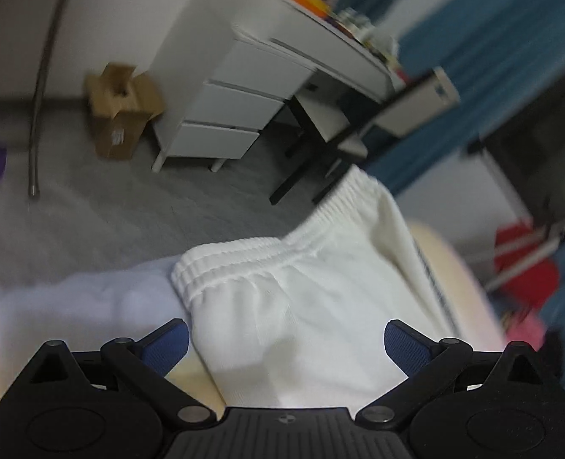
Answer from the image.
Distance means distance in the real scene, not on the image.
Determine the distance from point <309, 193> to point <393, 155>.
=> Estimated: 56 cm.
From the camera, how far is point <309, 193>?
=> About 179 cm from the camera.
how far away is point <170, 87> from the camera in this shot
=> Close to 100 cm.
How far are point <210, 262> and point <170, 87> from each other?
=> About 98 cm apart.
closer one? point <201, 334> / point <210, 262>
=> Point <201, 334> is closer to the camera.
Estimate how far from the lens point <272, 148> is.
=> About 183 cm.
